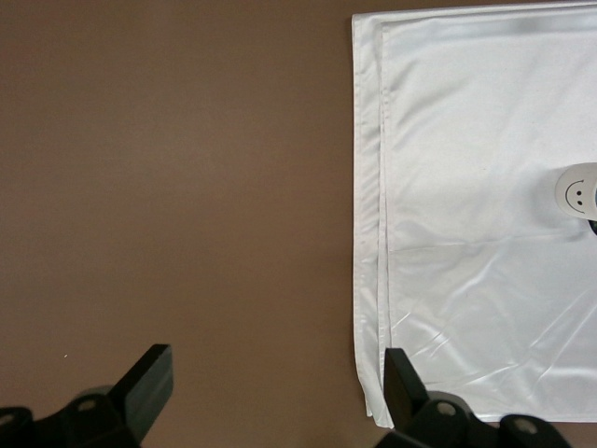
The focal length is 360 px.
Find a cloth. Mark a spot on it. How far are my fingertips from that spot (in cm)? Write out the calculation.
Where the fingertips would meet: at (278, 364), depth ≈ 16.4 cm
Cloth: at (465, 140), depth ≈ 57.5 cm
Ahead = object depth − fingertip depth = 57.5 − 16.4 = 41.1 cm
Right of the fingertips ≈ 27.3 cm
Down from the fingertips ≈ -20.2 cm
Total distance = √(ahead² + right² + down²) = √(41.1² + 27.3² + (-20.2)²) = 53.3 cm
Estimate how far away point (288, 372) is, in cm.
64.3
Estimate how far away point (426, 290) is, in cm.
61.5
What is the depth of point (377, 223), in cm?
59.7
